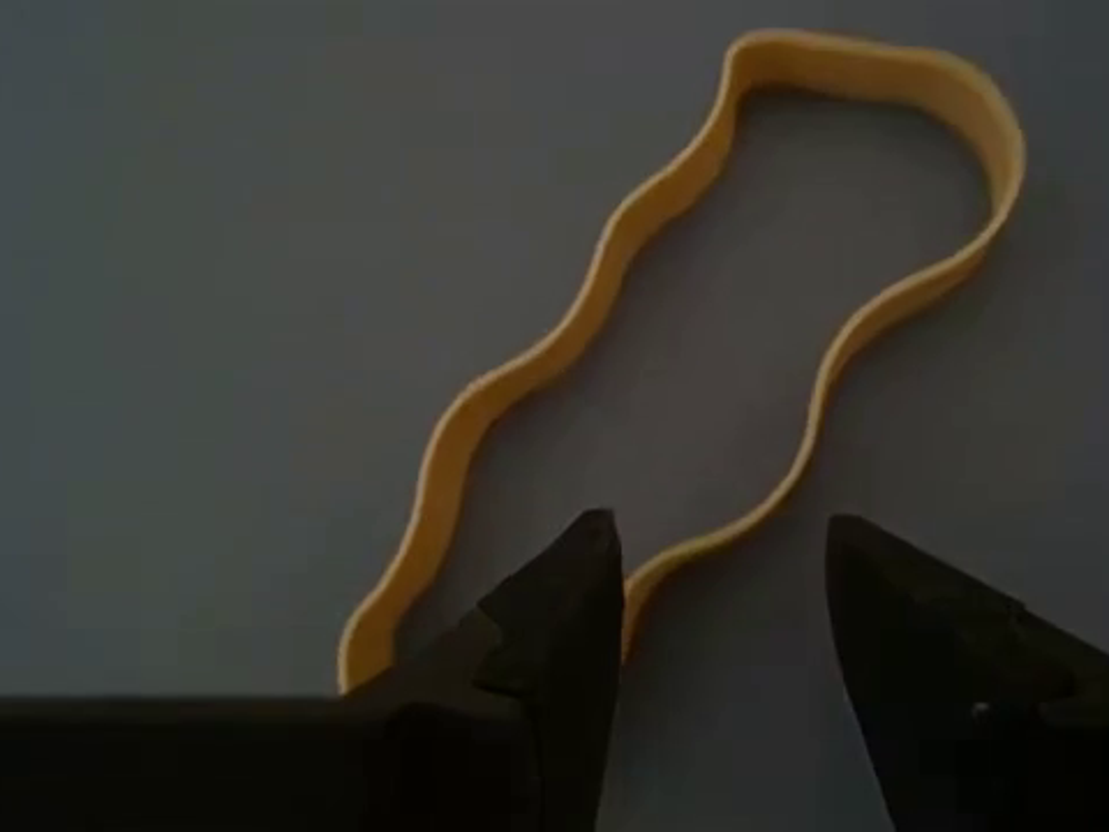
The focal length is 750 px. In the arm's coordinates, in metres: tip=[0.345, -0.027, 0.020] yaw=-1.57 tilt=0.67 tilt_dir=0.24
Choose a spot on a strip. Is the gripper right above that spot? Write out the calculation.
Strip: pixel (846, 68)
Going straight down, the gripper lands at: (746, 570)
Error right in the image ~ 0.023 m
Error up in the image ~ 0.090 m
Image right, in the arm's axes = (cos(yaw), sin(yaw)) = (cos(-1.57), sin(-1.57)) = (0.001, -1.000)
Image up, in the arm's axes = (-sin(yaw), cos(yaw)) = (1.000, 0.001)
Move = error right * image right + error up * image up = 0.023 * (0.001, -1.000) + 0.090 * (1.000, 0.001) = (0.090, -0.023) m
New position = tip + move = (0.345, -0.027) + (0.090, -0.023) = (0.435, -0.050) m
Length of the move = sqrt(0.090**2 + (-0.023)**2) = 0.093 m
Lined up (within 0.02 m)? 0.093 >= 0.02, so no
